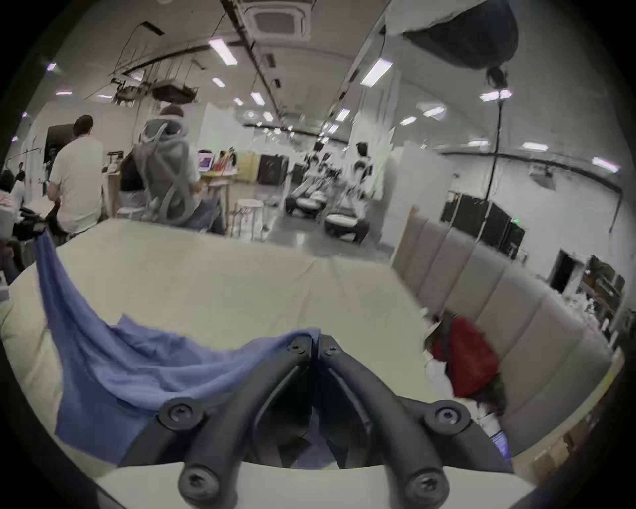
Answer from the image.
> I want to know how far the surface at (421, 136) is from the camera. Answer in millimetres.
5485
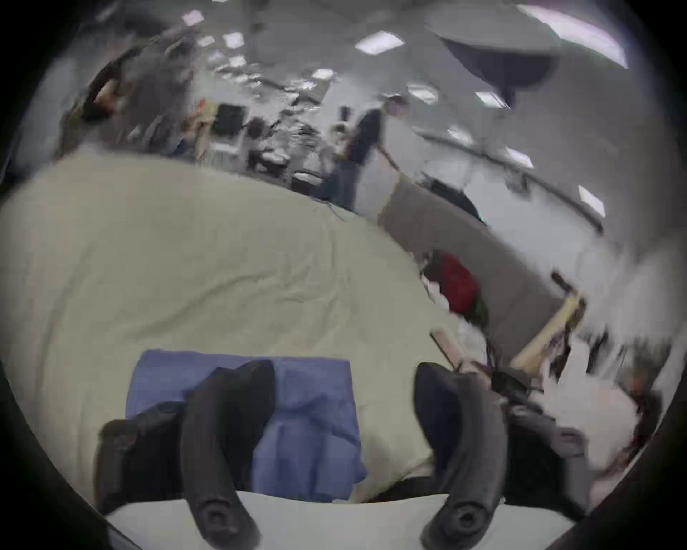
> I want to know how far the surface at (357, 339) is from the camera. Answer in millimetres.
377
